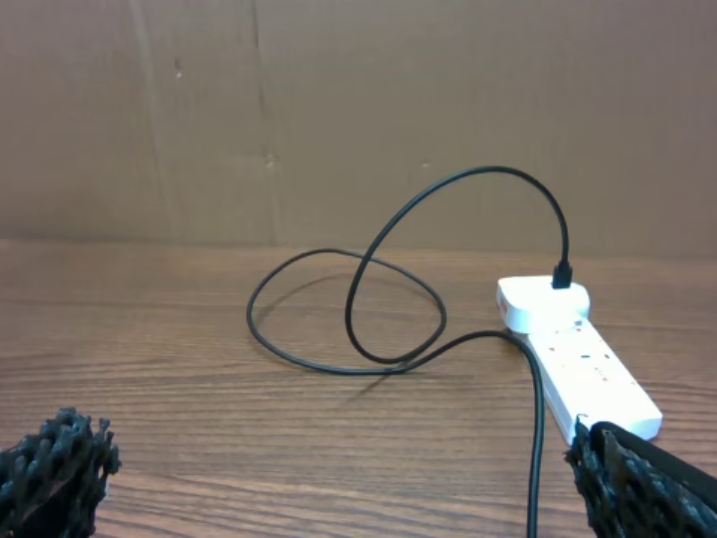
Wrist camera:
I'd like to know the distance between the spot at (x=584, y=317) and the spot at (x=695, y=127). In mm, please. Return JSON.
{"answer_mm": 297}

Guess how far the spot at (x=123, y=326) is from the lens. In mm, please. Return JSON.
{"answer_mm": 479}

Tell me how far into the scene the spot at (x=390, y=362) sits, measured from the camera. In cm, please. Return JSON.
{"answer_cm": 41.5}

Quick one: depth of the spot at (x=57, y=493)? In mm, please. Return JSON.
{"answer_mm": 76}

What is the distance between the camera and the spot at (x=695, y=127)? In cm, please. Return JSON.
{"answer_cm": 53.8}

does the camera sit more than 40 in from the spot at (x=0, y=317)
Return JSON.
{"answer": false}

